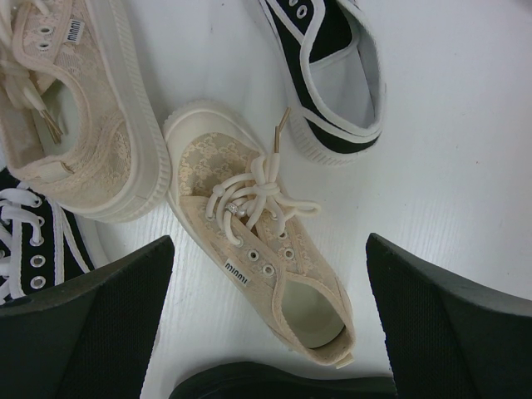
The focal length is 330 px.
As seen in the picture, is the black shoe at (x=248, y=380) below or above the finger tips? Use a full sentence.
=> In the picture, the black shoe at (x=248, y=380) is below the finger tips.
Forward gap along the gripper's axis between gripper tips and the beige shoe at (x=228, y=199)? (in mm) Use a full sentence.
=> To be level with the beige shoe at (x=228, y=199), the gripper must still advance 82 millimetres.
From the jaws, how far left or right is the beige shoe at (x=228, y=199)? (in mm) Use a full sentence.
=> The left/right displacement of the beige shoe at (x=228, y=199) relative to the tool tip is 31 millimetres to the left.
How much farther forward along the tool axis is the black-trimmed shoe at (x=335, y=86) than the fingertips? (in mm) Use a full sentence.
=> Along the gripper's pointing direction, the black-trimmed shoe at (x=335, y=86) lies ahead of the fingertips by 188 millimetres.
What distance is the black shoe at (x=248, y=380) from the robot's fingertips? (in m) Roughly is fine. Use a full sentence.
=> Measured at the fingertips, my distance to the black shoe at (x=248, y=380) is 0.21 metres.
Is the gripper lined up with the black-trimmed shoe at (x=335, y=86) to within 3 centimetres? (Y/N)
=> N
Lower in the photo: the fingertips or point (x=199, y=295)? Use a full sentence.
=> In the photo, point (x=199, y=295) appears lower than the fingertips.
